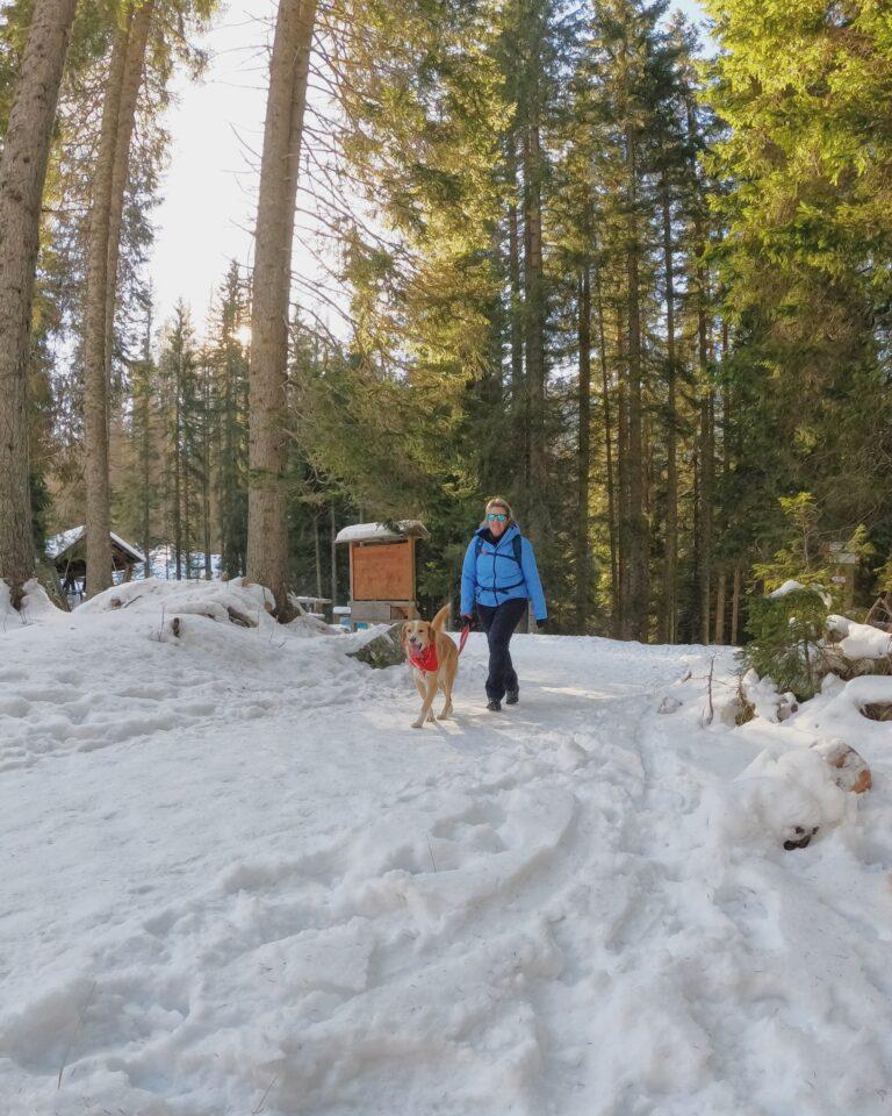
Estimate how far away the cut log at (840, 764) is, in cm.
323.4
